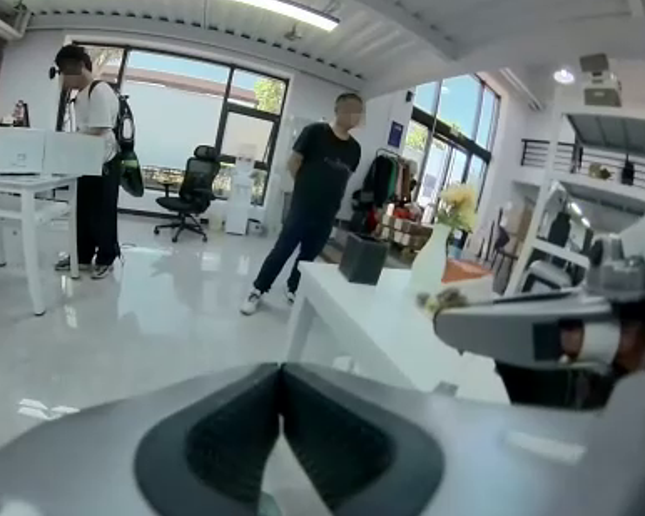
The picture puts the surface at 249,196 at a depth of 3.29 meters.
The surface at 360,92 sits 3.80 meters from the camera.
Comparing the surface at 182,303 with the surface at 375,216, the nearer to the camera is the surface at 182,303.
